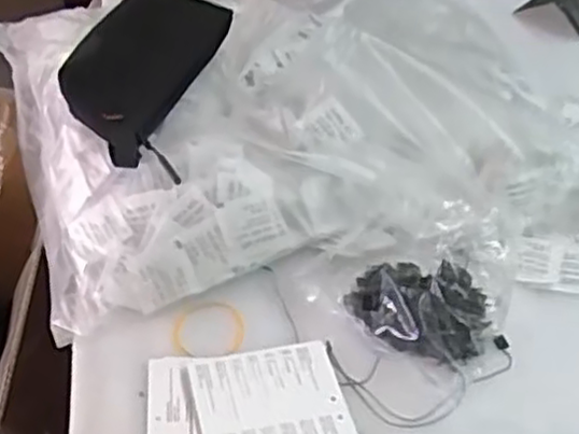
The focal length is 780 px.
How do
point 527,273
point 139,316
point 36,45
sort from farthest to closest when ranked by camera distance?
point 36,45
point 527,273
point 139,316

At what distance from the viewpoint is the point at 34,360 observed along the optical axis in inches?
28.38

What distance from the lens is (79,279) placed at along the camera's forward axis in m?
0.54

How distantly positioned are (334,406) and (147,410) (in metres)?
0.11

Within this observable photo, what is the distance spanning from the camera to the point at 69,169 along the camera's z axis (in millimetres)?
578

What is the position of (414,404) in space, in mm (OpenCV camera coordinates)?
(77, 116, 497)

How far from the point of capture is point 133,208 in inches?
21.18

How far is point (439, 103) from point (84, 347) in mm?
329

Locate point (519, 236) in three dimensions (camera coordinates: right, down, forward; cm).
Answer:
(17.2, 1.4, 60.6)

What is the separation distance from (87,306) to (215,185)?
12.1 centimetres

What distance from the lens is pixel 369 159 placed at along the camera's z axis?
22.77 inches

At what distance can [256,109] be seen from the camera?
0.60 metres

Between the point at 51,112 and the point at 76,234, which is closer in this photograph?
the point at 76,234

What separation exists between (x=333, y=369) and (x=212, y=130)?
7.85 inches

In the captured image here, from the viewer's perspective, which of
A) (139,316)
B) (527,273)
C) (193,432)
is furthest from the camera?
(527,273)

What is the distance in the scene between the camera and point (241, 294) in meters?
0.54

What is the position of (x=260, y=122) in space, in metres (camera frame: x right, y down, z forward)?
(-0.022, -0.073, 0.594)

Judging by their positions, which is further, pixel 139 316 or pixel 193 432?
pixel 139 316

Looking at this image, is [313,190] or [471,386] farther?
[313,190]

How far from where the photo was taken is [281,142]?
57.4 cm

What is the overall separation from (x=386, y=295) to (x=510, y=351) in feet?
0.30

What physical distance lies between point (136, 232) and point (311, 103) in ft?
0.57

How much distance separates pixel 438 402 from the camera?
1.639ft
